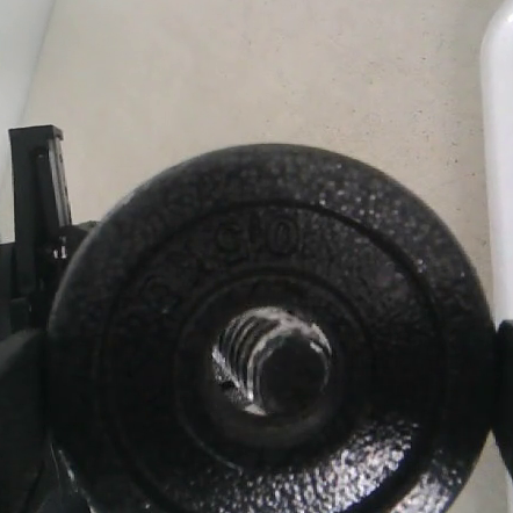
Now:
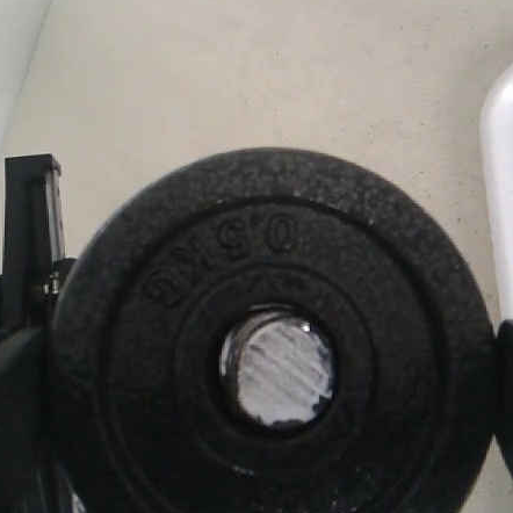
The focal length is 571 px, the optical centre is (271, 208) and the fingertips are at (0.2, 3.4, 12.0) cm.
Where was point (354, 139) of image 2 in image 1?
[354, 79]
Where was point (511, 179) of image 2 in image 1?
[509, 115]
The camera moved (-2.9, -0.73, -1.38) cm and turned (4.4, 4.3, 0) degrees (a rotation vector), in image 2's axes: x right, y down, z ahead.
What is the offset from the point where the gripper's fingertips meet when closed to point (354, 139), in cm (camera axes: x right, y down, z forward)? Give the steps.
Same point in image 1: (354, 79)
Lens distortion: small
With the camera's turn undone = (354, 79) rotated by (-4.4, -4.3, 0) degrees = (310, 125)
Shift in x = 310 − 354 = -44 px
Pixels from centre = 310 − 271 = 39 px
Depth = (focal length × move right − pixels from centre × move ahead) ÷ shift = (571 × (-2.9) − 39 × (-1.38)) ÷ (-44) = (-1655.9 − (-53.82)) ÷ (-44) = -1602.08 ÷ (-44) = 36.4 cm
Right of the camera = (x − centre x) × depth ÷ focal length = (354 − 271) × 36.4 ÷ 571 = 5.3 cm
Down from the camera = (y − centre y) × depth ÷ focal length = (139 − 208) × 36.4 ÷ 571 = -4.4 cm
Offset = (right, down, depth) − fingertips = (5.3, -4.4, 36.4) − (0.2, 3.4, 12.0) = (5.1, -7.8, 24.4) cm
Between the fingers? no
